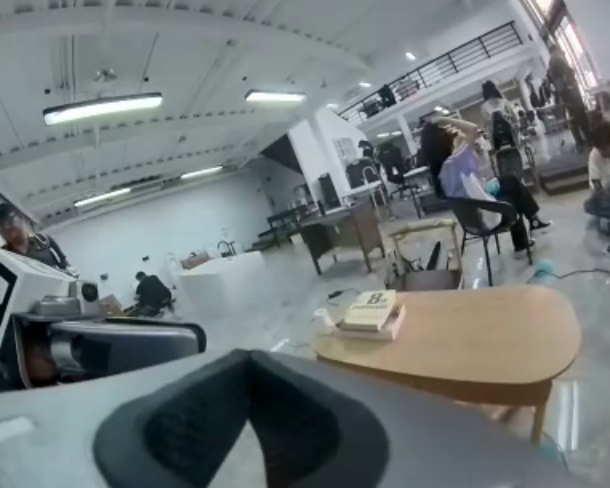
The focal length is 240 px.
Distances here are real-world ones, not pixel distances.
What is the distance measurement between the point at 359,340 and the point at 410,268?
1.359 metres

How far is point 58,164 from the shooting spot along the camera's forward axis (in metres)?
2.296

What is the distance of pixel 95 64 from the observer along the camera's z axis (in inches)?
51.85

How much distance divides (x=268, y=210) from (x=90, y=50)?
4597 mm

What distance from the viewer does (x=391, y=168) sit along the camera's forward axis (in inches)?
196.87

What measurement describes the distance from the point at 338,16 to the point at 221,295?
378.2cm

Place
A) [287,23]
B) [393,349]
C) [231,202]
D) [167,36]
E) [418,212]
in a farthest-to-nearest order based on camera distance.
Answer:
[231,202], [418,212], [287,23], [167,36], [393,349]

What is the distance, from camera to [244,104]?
3.725 metres

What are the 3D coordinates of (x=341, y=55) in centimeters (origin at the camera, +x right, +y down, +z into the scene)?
(67.8, -280.8, 311.1)

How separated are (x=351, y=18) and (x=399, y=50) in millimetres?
1428

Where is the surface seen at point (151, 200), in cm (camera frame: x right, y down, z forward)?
(-310.1, -87.7, 421.4)

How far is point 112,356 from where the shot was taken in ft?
0.391

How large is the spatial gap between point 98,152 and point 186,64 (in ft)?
6.868

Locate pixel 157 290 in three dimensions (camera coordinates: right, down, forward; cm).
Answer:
(-259.5, 87.7, 376.8)

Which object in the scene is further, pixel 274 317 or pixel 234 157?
pixel 234 157

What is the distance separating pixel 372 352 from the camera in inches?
33.69

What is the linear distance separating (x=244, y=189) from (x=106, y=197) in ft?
9.809

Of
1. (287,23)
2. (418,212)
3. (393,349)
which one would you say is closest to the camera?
(393,349)

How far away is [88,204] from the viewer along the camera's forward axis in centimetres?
351.5

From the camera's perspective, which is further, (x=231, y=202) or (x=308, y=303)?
(x=231, y=202)

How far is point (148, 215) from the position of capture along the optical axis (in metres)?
4.166

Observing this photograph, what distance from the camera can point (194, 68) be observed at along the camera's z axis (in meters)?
2.173

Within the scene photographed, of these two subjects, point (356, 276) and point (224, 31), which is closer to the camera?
point (224, 31)
